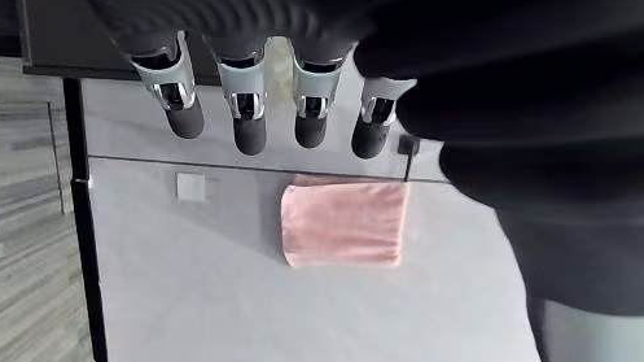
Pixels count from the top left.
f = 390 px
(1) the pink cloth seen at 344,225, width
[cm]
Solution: ~37.5cm
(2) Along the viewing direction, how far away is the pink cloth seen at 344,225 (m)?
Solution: ~1.189m
